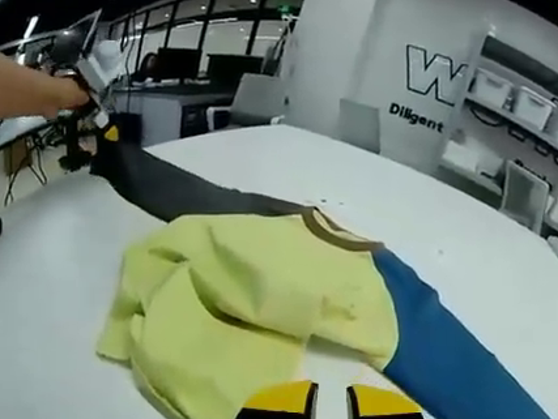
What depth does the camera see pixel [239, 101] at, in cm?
It's 217.0 cm away.

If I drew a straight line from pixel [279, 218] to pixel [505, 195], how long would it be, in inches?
Roughly 58.7 in in a straight line.

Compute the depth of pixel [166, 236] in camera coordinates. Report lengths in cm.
Estimated at 31.6 cm.

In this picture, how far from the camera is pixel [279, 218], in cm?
39.3 cm from the camera.

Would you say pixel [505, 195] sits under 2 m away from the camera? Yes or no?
Yes.

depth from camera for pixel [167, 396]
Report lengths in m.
The camera is 0.141 m from pixel [167, 396].

